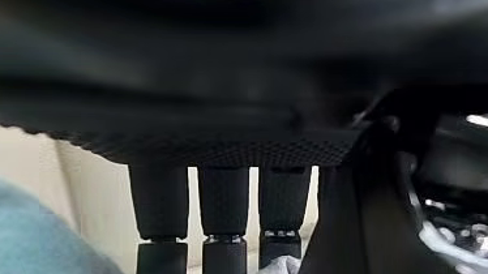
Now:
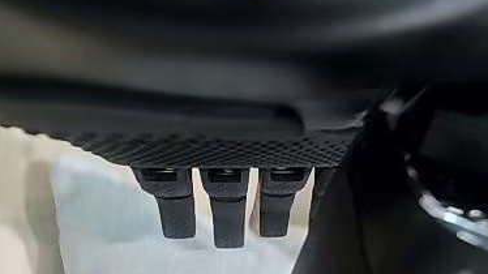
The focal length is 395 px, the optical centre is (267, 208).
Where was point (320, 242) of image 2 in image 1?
on the gripper
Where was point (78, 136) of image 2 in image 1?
on the gripper
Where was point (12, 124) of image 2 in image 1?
on the gripper
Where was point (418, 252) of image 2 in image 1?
on the gripper
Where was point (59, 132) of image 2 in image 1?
on the gripper
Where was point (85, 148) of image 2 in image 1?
on the gripper
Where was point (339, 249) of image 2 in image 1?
on the gripper
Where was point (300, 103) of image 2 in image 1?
on the gripper
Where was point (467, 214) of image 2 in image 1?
on the gripper
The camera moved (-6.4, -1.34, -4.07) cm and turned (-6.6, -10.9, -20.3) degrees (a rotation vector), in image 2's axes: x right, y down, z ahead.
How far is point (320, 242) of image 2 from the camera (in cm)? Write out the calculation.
In image 1: it moves with the camera, so can't triangulate
Depth ≈ 7.9 cm
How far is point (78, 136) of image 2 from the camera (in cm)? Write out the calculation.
In image 1: it moves with the camera, so can't triangulate
Depth ≈ 7.2 cm
